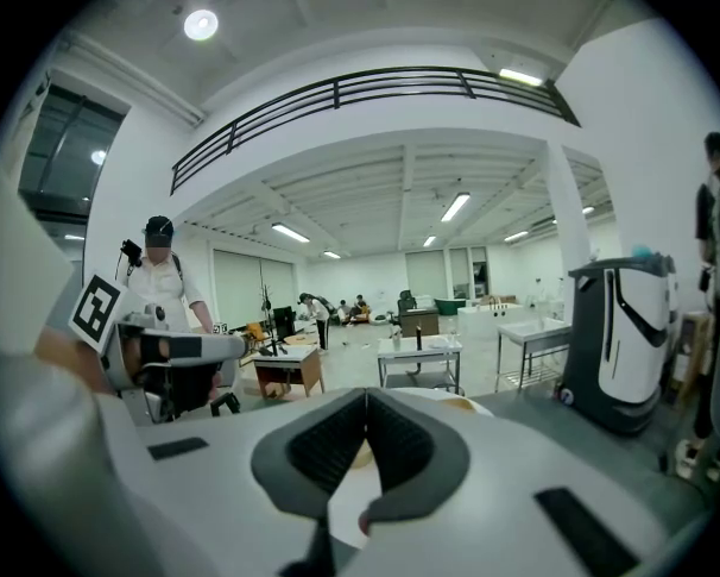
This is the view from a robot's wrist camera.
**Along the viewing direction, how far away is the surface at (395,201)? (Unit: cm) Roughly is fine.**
about 314 centimeters

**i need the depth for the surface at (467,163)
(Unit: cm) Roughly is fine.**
about 196 centimeters

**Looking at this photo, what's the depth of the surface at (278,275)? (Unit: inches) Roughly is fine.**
about 199 inches

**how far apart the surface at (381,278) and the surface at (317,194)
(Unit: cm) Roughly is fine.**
about 291 centimeters

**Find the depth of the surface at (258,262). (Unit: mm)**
about 4508 millimeters

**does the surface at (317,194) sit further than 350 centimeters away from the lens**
no

